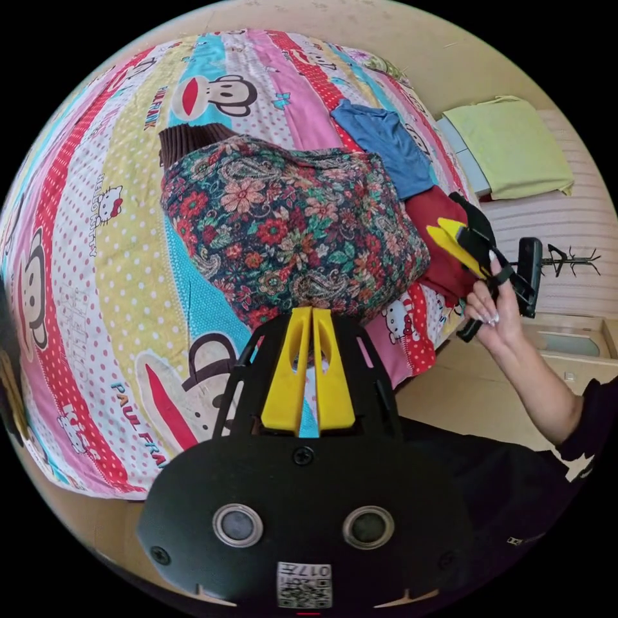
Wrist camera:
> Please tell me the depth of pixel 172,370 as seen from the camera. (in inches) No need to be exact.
6
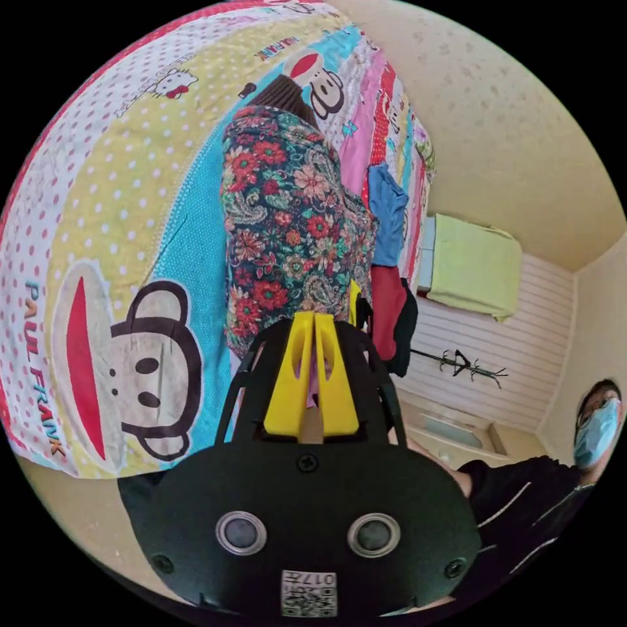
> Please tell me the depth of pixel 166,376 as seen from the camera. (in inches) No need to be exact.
5
